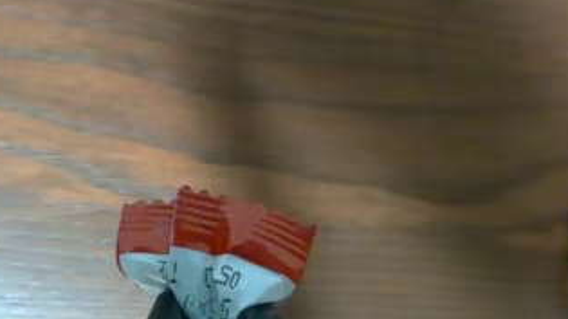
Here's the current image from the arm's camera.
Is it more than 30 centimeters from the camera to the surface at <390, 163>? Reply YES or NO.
NO
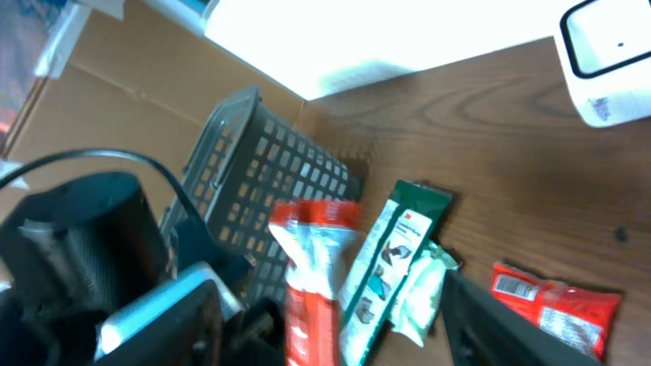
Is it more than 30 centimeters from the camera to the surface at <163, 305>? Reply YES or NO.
NO
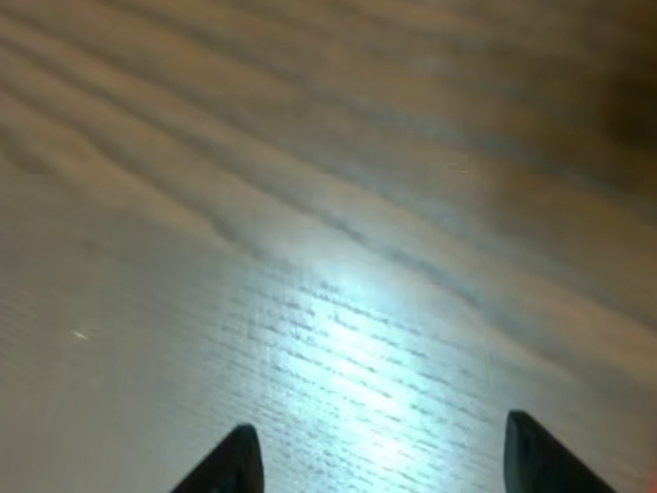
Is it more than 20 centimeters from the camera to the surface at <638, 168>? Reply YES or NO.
NO
